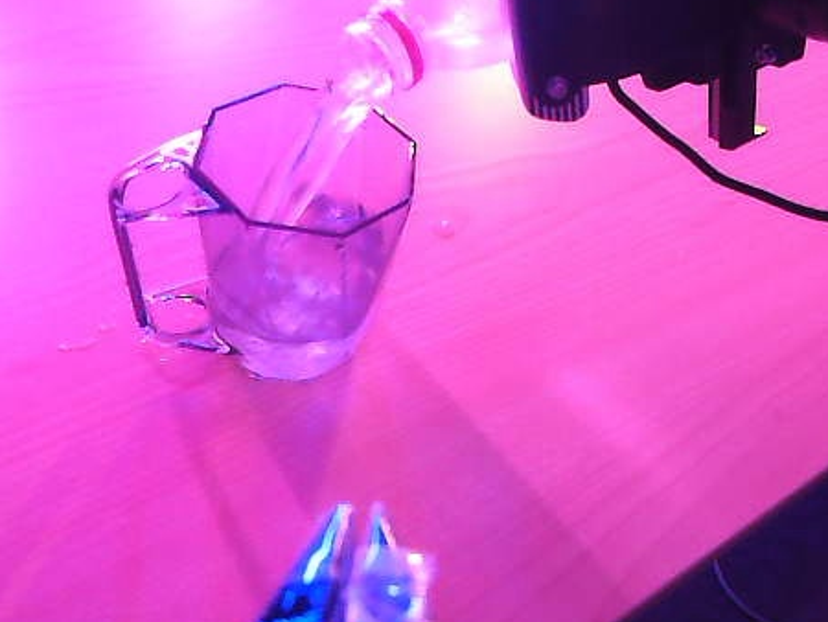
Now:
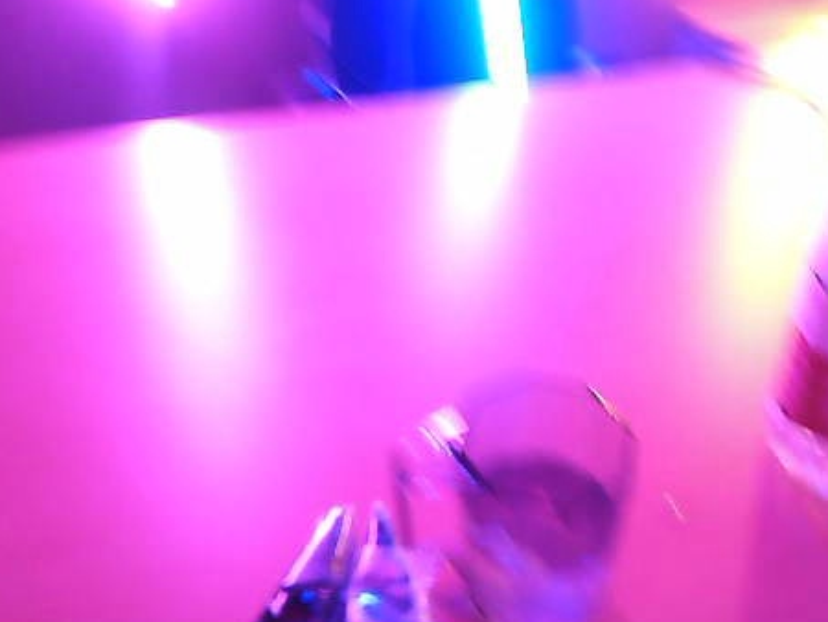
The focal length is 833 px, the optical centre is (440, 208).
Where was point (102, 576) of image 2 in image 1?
out of view
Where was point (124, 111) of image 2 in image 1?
out of view
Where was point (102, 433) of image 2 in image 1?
out of view
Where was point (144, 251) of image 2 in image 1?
out of view
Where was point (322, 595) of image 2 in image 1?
on the gripper
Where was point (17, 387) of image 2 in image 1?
out of view
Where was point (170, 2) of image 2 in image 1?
out of view
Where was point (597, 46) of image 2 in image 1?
out of view
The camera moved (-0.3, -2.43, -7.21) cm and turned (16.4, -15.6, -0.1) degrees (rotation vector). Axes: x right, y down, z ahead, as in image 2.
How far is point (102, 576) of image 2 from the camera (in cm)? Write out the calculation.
Match in image 1: out of view, so can't triangulate
Depth by eye ≈ 42.1 cm
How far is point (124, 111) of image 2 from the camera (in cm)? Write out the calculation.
Match in image 1: out of view, so can't triangulate
Depth by eye ≈ 166.0 cm
